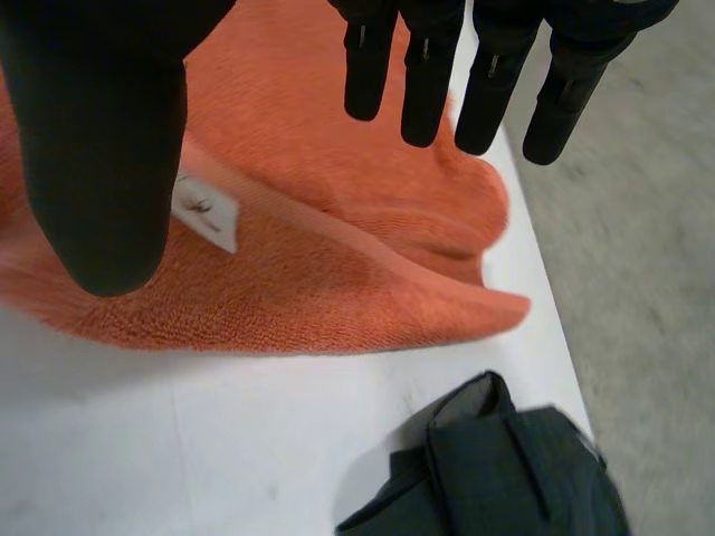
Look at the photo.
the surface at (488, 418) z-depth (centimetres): 24
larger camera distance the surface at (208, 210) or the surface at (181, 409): surface at (208, 210)
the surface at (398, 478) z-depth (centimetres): 25
